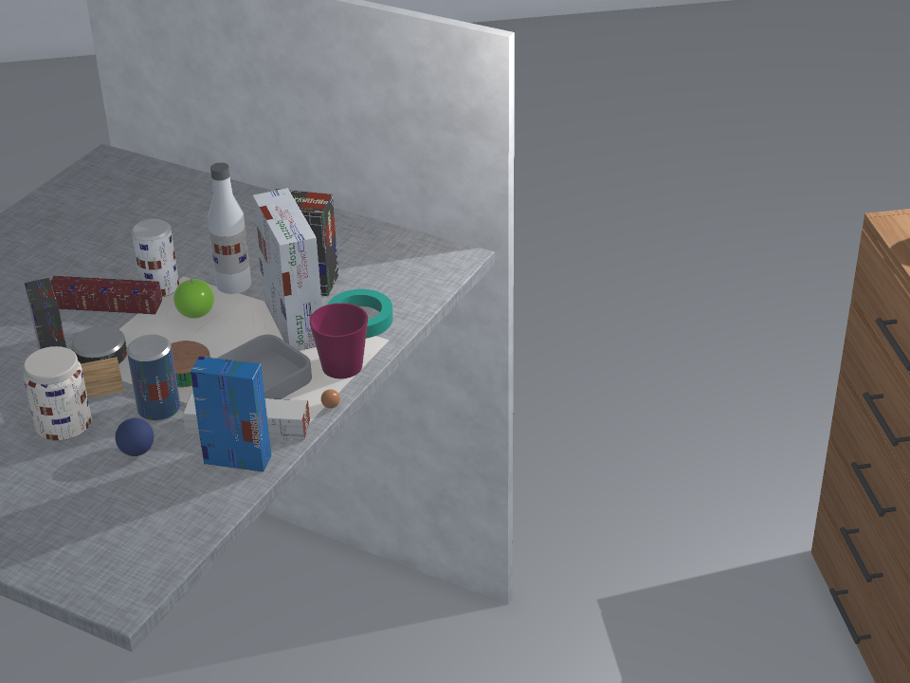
(1) Which is largest, the jar or the can @ column 155, row 254?
Solution: The jar
(2) Depth reading at the can @ column 155, row 254? (Unit: metres) Round it.
Solution: Approximately 2.6 metres
